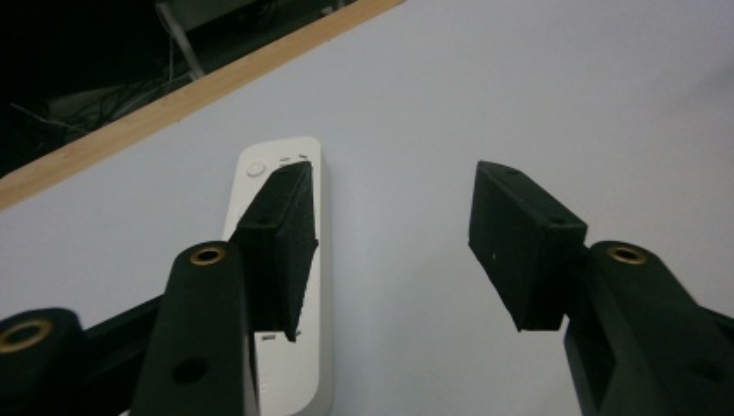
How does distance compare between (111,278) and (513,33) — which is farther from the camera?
(513,33)

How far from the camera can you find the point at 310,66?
434mm

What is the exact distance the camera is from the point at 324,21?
1.733ft

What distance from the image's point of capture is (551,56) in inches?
15.09

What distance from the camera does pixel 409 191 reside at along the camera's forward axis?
29.6 cm

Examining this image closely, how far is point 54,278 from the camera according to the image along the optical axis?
28.8 centimetres

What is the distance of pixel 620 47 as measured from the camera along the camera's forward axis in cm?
37.6

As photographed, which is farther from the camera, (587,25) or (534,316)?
(587,25)

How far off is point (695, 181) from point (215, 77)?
50.6 cm

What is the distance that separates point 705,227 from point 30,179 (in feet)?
1.998

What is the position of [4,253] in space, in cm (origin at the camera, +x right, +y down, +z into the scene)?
(-30.4, 3.8, 31.3)

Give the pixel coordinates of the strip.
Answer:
(312, 286)

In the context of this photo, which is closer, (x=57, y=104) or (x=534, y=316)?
(x=534, y=316)

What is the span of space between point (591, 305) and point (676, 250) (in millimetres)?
224

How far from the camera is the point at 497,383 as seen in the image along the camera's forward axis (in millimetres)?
202

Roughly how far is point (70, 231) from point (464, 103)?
0.367 metres

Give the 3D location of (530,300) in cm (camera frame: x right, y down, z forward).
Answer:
(3.5, 2.0, 8.0)

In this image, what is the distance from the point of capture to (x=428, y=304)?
236 mm
